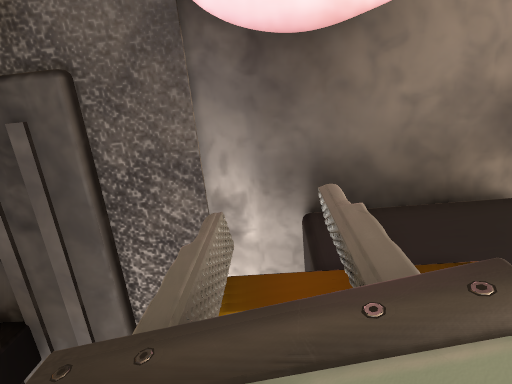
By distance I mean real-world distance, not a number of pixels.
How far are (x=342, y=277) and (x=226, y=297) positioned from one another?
2.71 inches

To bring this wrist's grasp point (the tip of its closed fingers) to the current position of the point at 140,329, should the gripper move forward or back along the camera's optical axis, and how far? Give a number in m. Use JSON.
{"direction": "back", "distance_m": 0.087}

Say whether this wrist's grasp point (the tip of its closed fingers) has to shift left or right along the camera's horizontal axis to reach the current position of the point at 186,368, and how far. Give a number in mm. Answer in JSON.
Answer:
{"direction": "left", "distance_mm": 25}

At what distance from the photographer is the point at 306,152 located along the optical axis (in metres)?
0.29

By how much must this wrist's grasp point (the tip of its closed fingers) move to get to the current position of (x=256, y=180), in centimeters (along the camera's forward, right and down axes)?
(11.7, -1.0, -2.6)

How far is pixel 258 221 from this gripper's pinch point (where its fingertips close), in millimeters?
131

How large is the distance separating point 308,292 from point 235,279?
1.82 inches

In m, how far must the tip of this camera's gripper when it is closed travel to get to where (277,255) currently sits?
0.15

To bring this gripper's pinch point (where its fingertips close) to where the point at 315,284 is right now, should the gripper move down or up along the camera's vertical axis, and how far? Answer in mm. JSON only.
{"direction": "down", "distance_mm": 38}

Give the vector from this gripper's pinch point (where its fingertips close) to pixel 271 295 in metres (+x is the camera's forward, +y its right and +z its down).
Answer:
(-0.009, -0.002, 0.043)

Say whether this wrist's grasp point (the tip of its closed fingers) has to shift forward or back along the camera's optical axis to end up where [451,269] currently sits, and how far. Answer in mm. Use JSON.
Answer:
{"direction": "back", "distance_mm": 117}

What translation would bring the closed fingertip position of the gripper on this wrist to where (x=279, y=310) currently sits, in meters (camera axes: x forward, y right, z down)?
(-0.113, -0.006, 0.012)

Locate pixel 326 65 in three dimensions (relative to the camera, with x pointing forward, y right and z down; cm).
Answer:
(26.8, 6.0, -10.8)

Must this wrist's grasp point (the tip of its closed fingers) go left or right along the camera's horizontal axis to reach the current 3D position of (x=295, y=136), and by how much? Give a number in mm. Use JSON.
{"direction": "right", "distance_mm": 25}

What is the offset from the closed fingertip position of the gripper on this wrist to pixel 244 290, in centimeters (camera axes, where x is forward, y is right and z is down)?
(-0.2, -1.8, 4.2)

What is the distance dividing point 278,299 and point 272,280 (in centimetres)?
1.9

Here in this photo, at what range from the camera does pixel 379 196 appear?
301 millimetres

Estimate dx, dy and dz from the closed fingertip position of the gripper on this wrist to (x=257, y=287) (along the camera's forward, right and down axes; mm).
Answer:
(0, -10, 41)

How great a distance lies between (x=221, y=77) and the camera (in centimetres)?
27.5

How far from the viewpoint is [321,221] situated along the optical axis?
0.919 feet
